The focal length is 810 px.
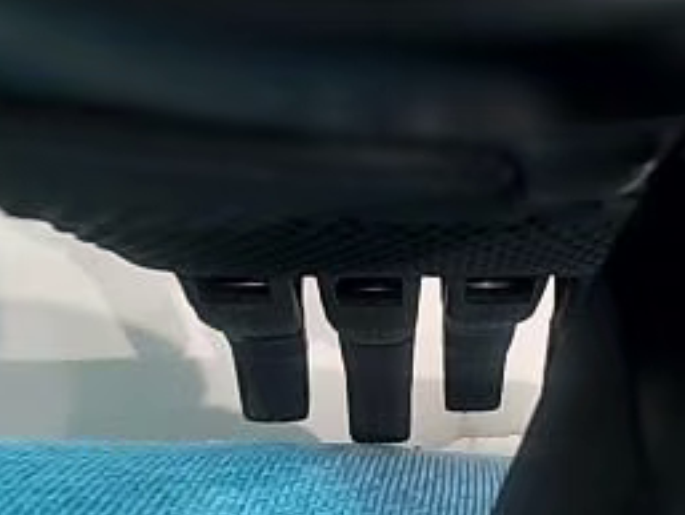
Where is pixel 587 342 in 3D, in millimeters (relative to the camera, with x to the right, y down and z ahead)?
(23, 8, 73)

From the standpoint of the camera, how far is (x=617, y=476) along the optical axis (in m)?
0.065

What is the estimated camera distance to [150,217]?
0.078m

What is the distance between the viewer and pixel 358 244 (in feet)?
0.275

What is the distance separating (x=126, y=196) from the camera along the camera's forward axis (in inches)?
2.92

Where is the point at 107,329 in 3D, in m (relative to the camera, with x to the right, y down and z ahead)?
(-0.059, 0.019, 0.216)

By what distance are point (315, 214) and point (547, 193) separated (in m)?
0.021

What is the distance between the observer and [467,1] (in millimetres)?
55

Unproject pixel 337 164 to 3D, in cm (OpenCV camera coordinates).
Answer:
(0.0, -0.7, 6.6)

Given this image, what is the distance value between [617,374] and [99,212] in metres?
0.048

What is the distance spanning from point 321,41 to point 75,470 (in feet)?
0.340

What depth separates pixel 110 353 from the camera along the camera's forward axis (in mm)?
216

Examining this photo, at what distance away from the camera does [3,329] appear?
0.206 metres

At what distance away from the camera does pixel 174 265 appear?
0.092 m

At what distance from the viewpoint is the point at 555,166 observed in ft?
0.213
